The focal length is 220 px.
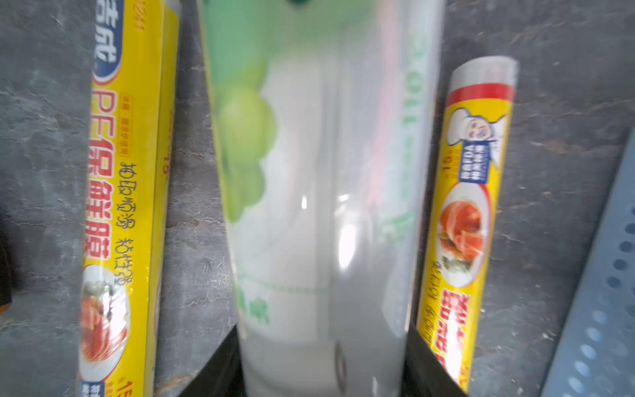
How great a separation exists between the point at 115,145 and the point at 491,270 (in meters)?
0.29

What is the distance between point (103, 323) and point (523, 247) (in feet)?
1.06

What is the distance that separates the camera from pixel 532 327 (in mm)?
207

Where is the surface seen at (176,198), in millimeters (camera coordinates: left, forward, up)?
(108, 167, -3)

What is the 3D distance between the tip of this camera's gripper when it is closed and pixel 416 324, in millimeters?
126

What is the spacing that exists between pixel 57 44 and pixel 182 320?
8.06 inches

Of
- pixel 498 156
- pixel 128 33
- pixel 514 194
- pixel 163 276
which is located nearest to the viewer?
pixel 128 33

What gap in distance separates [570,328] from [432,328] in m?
0.15

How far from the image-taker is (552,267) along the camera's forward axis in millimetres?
205

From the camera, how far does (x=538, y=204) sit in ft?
0.65

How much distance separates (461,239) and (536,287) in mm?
127

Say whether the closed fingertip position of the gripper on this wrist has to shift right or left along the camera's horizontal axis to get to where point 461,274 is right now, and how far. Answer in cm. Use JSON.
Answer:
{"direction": "right", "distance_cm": 9.8}

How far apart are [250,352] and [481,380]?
24.9 centimetres

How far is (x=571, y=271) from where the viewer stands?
0.21m

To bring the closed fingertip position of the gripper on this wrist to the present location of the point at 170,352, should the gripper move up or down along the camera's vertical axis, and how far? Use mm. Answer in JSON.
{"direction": "down", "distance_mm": 68}

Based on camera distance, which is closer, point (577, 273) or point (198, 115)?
point (198, 115)

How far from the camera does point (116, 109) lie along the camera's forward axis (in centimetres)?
12.5

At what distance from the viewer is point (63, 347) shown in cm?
16.7

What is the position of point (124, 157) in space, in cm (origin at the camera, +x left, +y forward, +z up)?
(11.2, 12.8, 2.0)

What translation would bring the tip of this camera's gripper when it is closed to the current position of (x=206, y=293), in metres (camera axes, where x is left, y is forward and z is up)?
(0.089, 0.080, -0.023)

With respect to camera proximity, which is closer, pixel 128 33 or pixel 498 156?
pixel 128 33

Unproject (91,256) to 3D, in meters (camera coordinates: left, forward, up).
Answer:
(0.134, 0.130, -0.035)

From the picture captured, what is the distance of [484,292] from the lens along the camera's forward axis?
0.20 metres

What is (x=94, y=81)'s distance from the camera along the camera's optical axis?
12.5 cm

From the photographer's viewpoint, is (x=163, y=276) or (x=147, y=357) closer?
(x=147, y=357)

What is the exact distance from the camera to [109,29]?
4.81 inches

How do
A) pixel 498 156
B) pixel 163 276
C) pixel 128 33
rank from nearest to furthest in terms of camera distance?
pixel 128 33
pixel 498 156
pixel 163 276
